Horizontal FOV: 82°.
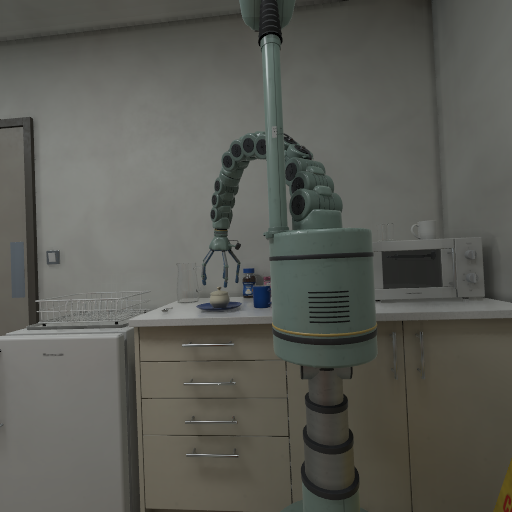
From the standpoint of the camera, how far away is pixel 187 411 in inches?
45.59

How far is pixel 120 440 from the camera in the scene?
115.2 cm

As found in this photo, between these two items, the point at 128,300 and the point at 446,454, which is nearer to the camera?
the point at 446,454

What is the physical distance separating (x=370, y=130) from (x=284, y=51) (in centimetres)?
69.0

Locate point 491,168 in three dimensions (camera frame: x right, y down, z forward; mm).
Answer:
(1002, -372, 1249)

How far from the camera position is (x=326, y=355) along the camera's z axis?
0.710 metres

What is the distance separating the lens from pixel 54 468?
1.172 metres

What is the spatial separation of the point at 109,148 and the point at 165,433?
1.612 metres

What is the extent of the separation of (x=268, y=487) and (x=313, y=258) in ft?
3.206

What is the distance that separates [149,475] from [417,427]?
105.1cm

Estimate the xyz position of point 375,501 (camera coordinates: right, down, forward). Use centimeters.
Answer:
(44.4, 91.3, 109.1)

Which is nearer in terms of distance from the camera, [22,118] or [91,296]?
[91,296]

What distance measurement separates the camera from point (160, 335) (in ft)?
3.844

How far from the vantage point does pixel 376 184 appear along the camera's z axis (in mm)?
1671

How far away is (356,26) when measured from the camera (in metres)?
1.692

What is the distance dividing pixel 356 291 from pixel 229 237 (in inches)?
43.87

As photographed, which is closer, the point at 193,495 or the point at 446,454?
the point at 446,454

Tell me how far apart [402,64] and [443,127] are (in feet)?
1.438

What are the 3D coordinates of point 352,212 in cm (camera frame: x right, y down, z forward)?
(55.3, -24.9, 168.1)

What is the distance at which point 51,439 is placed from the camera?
1.175m

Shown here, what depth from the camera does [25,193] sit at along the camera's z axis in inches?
72.20

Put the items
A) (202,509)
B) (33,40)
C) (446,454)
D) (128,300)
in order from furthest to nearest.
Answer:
1. (33,40)
2. (128,300)
3. (202,509)
4. (446,454)

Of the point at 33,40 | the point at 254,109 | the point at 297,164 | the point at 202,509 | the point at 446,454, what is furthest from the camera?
the point at 33,40
